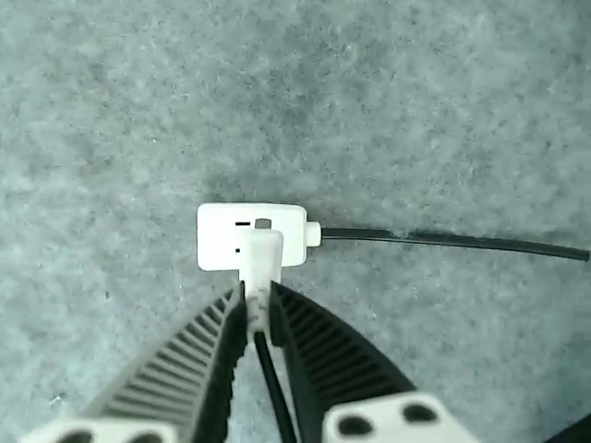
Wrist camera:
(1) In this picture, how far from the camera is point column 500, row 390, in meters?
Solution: Around 0.209 meters.
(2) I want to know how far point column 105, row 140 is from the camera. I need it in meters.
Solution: It's about 0.197 meters away.
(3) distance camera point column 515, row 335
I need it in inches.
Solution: About 8.1 inches.
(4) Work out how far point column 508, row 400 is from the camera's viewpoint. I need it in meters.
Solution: Its depth is about 0.210 meters.
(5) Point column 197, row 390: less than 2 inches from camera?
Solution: no
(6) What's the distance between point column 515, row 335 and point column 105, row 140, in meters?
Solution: Around 0.218 meters.
